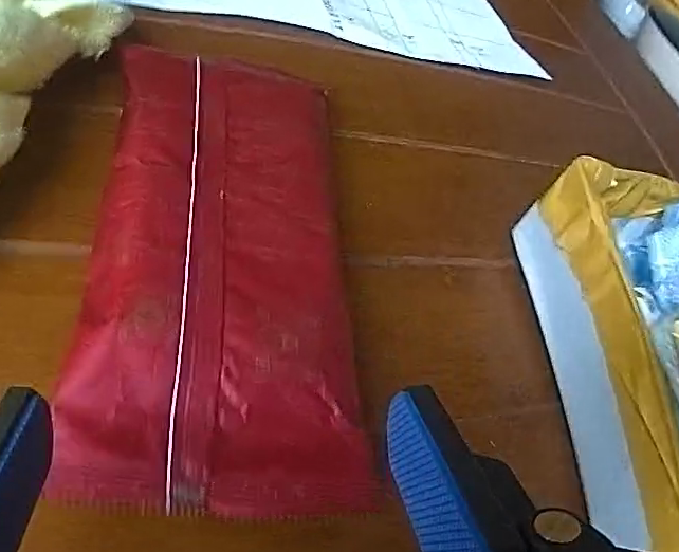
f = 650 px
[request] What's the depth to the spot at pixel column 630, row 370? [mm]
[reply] 194 millimetres.
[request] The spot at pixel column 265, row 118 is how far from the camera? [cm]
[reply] 22.5 centimetres.
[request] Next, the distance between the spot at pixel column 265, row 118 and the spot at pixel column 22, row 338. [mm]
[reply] 114 millimetres.
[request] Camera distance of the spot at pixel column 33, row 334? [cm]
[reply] 16.3 centimetres.
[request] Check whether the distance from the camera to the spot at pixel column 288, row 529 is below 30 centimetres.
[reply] Yes.
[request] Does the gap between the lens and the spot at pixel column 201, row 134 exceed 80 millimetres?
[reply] Yes.
